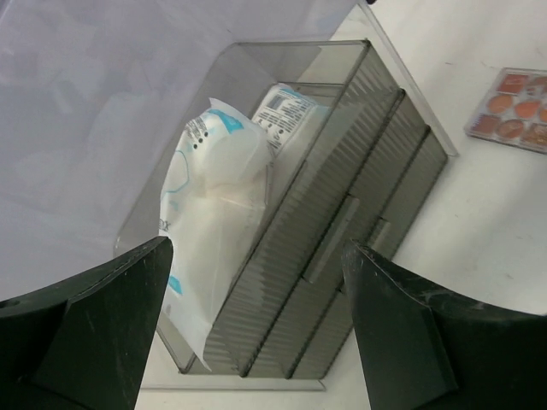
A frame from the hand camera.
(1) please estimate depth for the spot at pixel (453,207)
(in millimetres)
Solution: It's 290 millimetres away.
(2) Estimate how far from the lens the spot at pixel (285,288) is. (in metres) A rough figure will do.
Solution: Looks like 0.24 metres.
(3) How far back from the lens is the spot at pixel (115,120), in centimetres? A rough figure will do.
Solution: Around 30 centimetres.
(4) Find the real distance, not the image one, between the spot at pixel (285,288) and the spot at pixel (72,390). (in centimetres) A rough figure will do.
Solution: Approximately 17 centimetres.
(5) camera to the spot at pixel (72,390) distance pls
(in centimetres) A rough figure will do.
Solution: 8 centimetres or so.
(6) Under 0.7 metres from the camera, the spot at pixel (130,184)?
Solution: Yes
